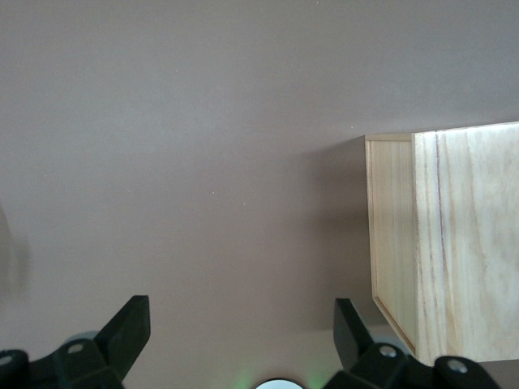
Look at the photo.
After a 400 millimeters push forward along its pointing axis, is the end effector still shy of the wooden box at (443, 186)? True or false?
false

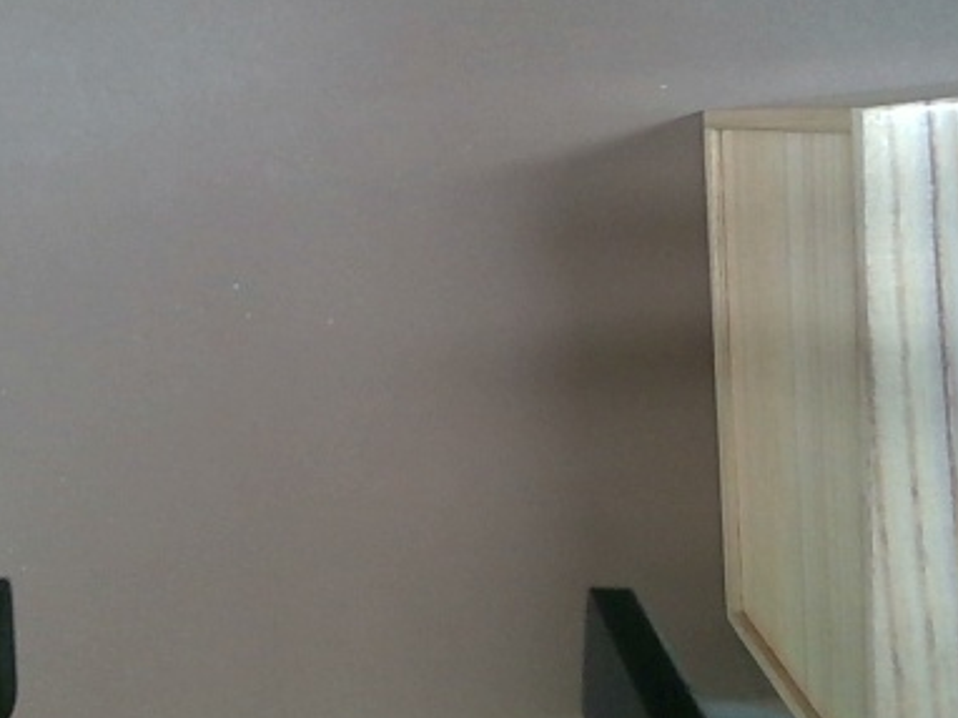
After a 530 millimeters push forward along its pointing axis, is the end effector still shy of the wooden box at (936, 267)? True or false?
false

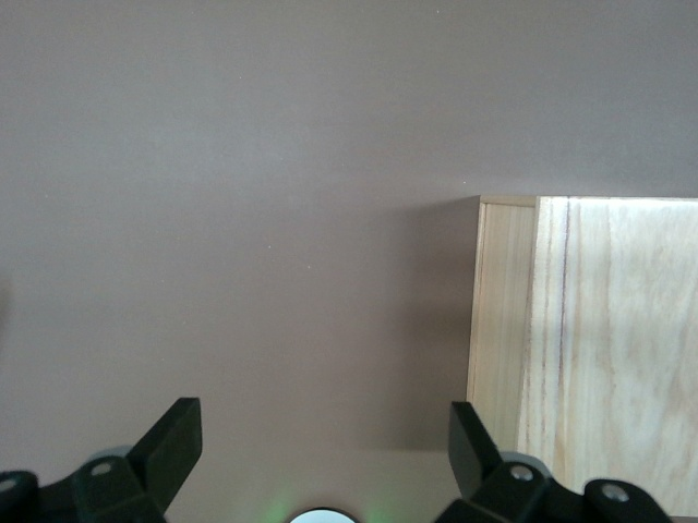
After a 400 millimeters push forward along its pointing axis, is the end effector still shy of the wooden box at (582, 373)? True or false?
false

